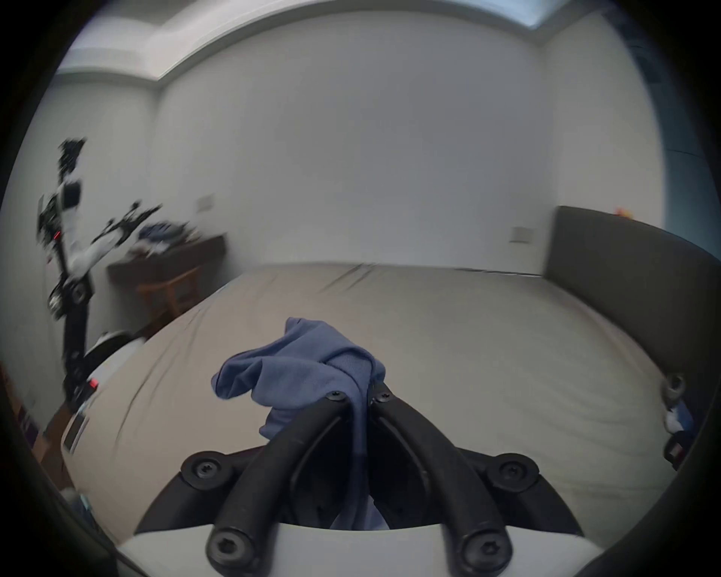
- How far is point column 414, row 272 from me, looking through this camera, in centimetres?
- about 119.2 cm
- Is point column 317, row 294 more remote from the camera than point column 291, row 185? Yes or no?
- no
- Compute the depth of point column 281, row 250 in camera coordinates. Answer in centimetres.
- about 128.8 cm
